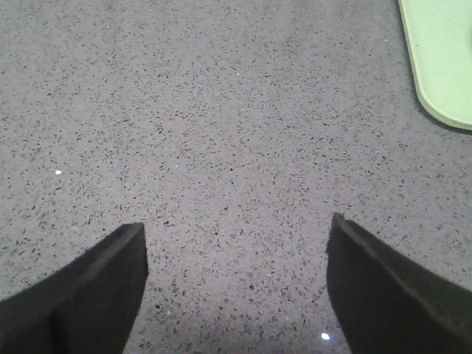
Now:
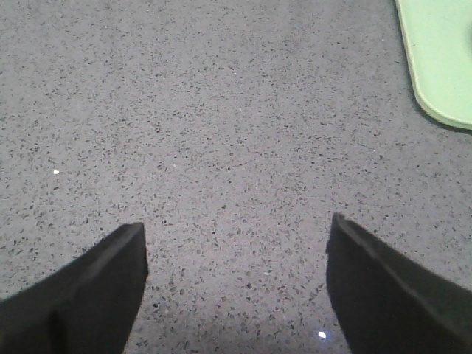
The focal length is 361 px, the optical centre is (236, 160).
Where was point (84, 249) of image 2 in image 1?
[86, 250]
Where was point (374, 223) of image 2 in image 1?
[377, 225]
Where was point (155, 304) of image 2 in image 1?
[157, 306]
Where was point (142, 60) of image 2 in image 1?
[144, 60]
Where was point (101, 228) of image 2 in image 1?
[103, 229]
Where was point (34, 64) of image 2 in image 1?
[36, 64]
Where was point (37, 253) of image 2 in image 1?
[39, 253]
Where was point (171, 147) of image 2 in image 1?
[173, 147]
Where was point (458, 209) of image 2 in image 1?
[461, 210]
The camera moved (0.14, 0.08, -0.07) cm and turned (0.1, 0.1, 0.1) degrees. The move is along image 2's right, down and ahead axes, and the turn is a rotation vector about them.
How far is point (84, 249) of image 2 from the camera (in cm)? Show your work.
Match in image 1: (86, 250)
Lens distortion: small
Without the rotation = (86, 250) rotated by (-0.1, -0.1, -0.1) degrees = (85, 251)
Shift in y = 251 − 249 = 2 px, too small to triangulate
Depth by eye ≈ 21.8 cm
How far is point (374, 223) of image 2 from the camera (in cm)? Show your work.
Match in image 1: (377, 225)
Lens distortion: small
Without the rotation = (377, 225) rotated by (-0.1, -0.1, -0.1) degrees = (376, 225)
Shift in x = 376 − 374 = 2 px, too small to triangulate
Depth by eye ≈ 25.1 cm
